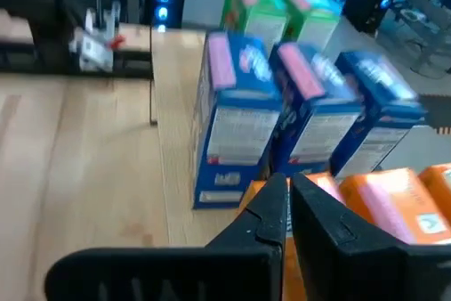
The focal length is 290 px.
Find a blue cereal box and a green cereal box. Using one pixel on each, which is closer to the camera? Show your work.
Blue cereal box: at (238, 106), depth ≈ 16.1 cm
Green cereal box: at (254, 15), depth ≈ 24.7 cm
Depths: 16.1 < 24.7
Answer: blue cereal box
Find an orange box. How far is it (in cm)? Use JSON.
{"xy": [387, 195], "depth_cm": 14.0}
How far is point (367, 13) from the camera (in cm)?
317.4
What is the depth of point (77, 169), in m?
0.389
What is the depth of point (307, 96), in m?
0.180
